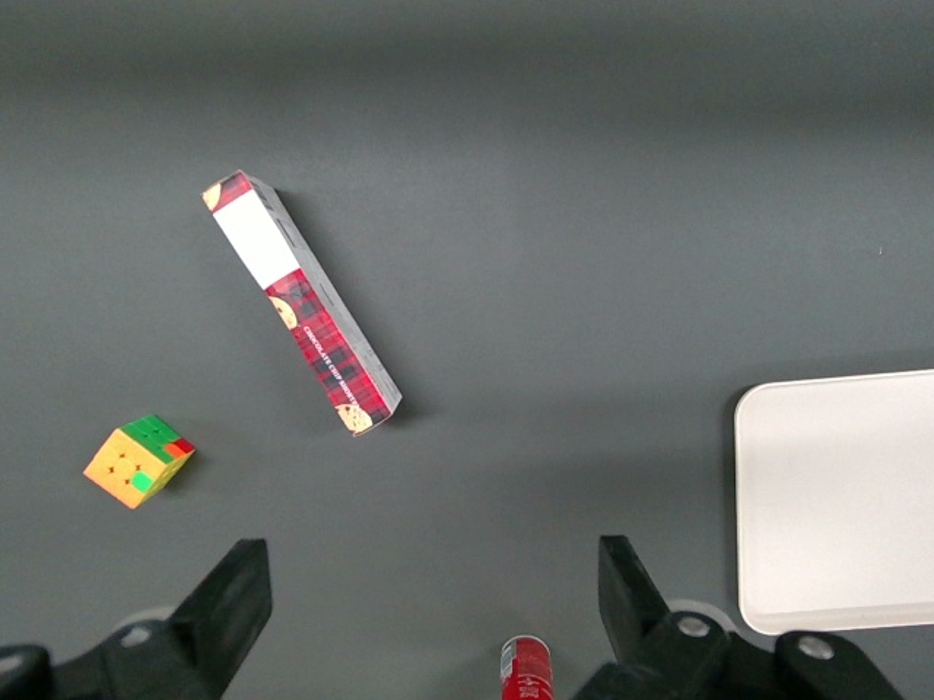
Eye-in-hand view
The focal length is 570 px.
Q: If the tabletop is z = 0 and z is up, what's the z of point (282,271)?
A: Approximately 86 mm
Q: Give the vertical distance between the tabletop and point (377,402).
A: Approximately 85 mm
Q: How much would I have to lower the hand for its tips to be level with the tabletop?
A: Approximately 395 mm
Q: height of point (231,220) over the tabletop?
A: Approximately 85 mm
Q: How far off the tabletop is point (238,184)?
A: Approximately 83 mm
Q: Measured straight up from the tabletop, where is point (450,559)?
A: Approximately 0 mm
